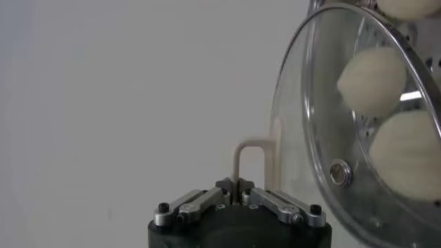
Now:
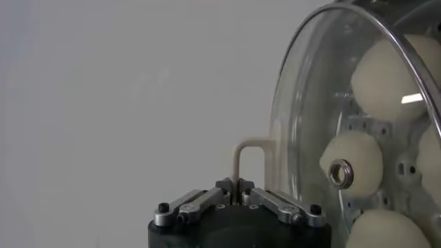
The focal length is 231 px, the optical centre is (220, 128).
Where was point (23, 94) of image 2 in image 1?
[29, 62]
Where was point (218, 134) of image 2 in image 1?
[225, 96]
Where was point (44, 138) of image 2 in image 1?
[52, 105]
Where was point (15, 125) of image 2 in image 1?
[23, 93]
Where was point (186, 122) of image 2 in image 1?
[193, 84]
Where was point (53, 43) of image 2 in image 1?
[56, 9]
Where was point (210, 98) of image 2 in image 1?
[216, 59]
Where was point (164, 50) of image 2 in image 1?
[168, 12]
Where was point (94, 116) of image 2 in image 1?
[100, 81]
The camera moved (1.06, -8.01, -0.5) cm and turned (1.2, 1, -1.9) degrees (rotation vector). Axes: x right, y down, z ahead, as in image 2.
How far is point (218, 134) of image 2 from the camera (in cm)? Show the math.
Same point in image 1: (225, 96)
Lens distortion: small
Without the rotation = (225, 96) rotated by (-1.2, -1, 1.9) degrees = (222, 101)
Parallax in y = 101 - 134 = -33 px
Pixels from centre = 101 - 128 = -27 px
Depth = (focal length × move down - pixels from centre × move ahead) / parallax = (231 × (-8.01) - (-27) × (-0.5)) / (-33) = (-1850.31 - 13.5) / (-33) = -1863.81 / (-33) = 56.5 cm
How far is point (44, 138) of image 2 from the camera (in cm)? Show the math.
Same point in image 1: (52, 105)
Lens distortion: small
Without the rotation = (52, 105) rotated by (-1.2, -1, 1.9) degrees = (47, 104)
Parallax in y = 104 - 138 = -34 px
Pixels from centre = 104 - 128 = -24 px
Depth = (focal length × move down - pixels from centre × move ahead) / parallax = (231 × (-8.01) - (-24) × (-0.5)) / (-34) = (-1850.31 - 12) / (-34) = -1862.31 / (-34) = 54.8 cm
